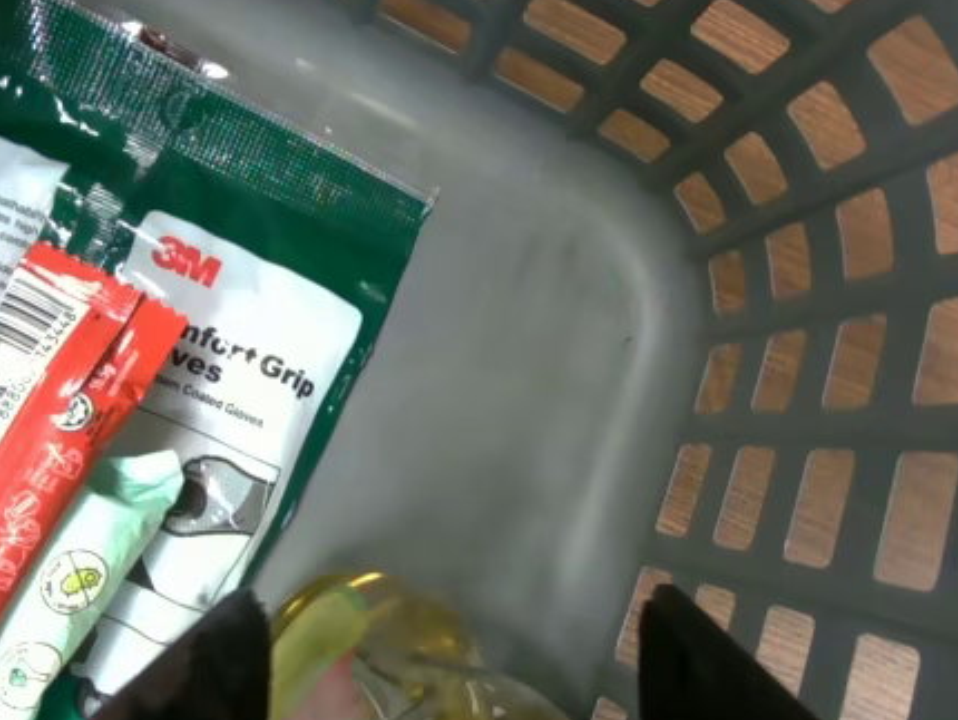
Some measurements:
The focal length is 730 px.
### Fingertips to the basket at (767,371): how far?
12.8 cm

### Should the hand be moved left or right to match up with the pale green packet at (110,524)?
left

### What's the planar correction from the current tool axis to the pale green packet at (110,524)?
7.4 cm left, then 2.5 cm down

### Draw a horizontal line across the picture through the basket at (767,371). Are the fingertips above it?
no

